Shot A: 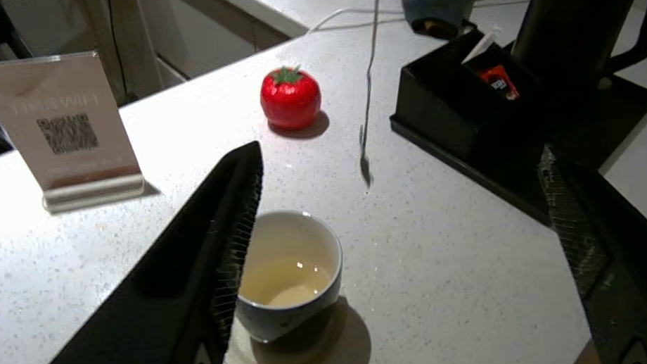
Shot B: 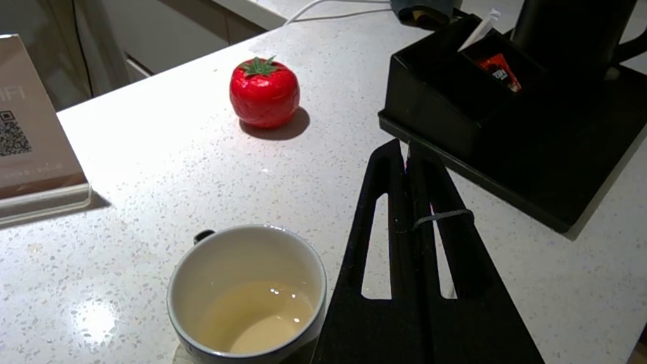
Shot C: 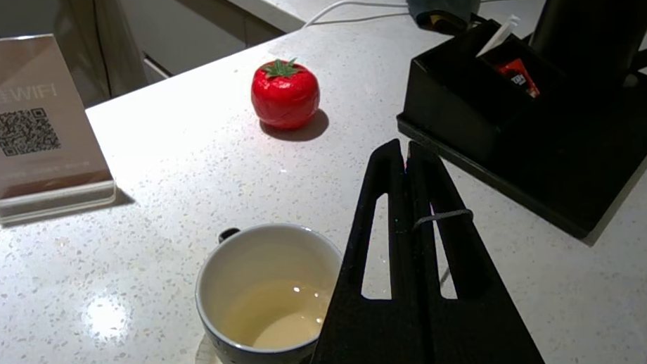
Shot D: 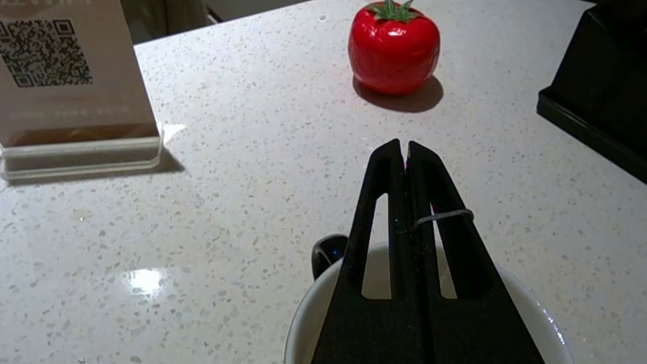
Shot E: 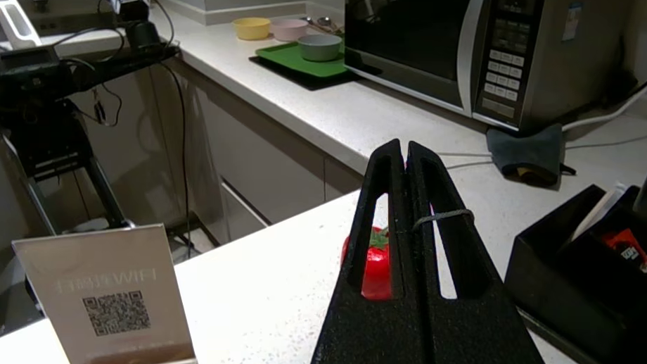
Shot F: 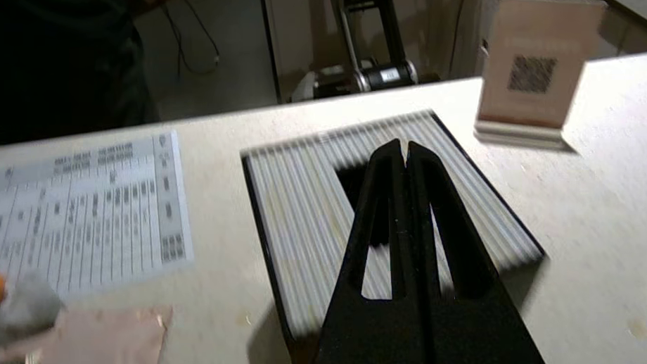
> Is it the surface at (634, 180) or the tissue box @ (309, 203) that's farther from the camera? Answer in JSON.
{"answer": "surface at (634, 180)"}
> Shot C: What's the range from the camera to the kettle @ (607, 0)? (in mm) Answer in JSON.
{"answer_mm": 468}
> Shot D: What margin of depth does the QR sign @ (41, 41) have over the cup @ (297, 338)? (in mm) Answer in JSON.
{"answer_mm": 133}
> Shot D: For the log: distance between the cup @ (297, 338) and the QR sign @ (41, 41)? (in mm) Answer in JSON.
{"answer_mm": 241}
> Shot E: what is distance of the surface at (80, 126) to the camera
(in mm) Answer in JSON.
{"answer_mm": 1220}
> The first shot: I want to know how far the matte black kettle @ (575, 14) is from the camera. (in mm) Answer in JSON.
{"answer_mm": 531}
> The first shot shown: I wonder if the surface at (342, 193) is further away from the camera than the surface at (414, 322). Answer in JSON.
{"answer": true}
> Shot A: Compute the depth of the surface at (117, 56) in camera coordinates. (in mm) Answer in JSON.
{"answer_mm": 1782}
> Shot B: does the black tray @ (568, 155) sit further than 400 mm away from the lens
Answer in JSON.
{"answer": true}
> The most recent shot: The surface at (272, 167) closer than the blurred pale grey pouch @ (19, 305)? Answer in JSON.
{"answer": true}
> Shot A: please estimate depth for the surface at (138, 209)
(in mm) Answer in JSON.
{"answer_mm": 505}
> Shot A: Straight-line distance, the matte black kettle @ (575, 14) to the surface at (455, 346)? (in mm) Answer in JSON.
{"answer_mm": 423}
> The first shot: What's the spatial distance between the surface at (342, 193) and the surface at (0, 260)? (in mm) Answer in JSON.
{"answer_mm": 339}
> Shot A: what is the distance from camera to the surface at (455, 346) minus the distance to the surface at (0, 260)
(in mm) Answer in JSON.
{"answer_mm": -70}
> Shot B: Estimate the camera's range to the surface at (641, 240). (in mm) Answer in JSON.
{"answer_mm": 412}
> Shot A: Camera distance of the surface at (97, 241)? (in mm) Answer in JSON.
{"answer_mm": 477}
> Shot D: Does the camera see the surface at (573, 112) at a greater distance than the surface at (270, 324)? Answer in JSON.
{"answer": true}
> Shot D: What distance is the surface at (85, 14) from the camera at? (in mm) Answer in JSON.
{"answer_mm": 268}
